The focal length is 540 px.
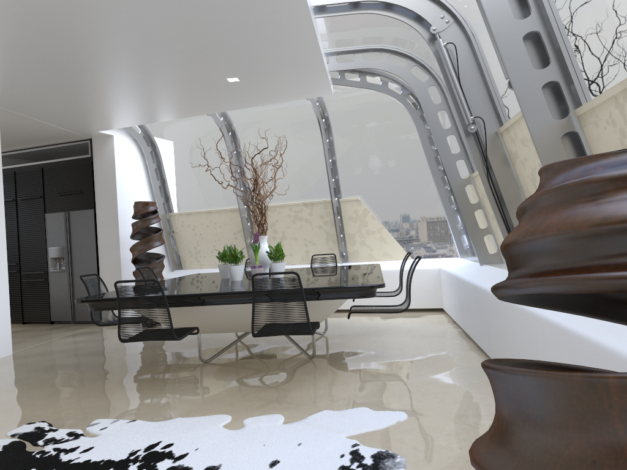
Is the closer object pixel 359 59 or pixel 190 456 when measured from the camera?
pixel 190 456

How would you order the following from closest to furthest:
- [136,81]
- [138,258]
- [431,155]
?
[136,81] < [431,155] < [138,258]

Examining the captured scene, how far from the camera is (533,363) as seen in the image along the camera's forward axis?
1.15 m

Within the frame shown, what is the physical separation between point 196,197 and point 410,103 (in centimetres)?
390

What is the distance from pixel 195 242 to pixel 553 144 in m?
7.25

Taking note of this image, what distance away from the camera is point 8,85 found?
5.61 meters

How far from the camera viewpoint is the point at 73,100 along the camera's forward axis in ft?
20.6

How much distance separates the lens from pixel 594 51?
264cm

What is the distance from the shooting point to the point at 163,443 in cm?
311

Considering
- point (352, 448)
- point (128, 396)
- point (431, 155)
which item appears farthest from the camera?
point (431, 155)

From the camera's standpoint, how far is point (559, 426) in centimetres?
77

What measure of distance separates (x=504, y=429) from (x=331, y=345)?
4.89 metres

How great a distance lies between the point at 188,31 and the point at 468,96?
2369 mm

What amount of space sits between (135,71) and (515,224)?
3.87 m

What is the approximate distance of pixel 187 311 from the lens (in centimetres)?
463

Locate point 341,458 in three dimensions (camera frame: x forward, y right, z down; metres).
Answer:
(2.74, 0.14, 1.13)

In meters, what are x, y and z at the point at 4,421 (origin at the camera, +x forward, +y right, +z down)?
(3.74, -2.13, 1.28)

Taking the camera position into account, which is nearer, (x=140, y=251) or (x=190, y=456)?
(x=190, y=456)

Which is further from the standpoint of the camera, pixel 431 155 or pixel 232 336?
pixel 431 155

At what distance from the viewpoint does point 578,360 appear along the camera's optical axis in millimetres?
2512

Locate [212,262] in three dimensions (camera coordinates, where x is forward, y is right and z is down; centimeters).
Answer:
(940, -175, 48)

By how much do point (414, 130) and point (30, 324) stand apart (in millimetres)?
6900

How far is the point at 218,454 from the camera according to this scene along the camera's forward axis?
9.49 ft
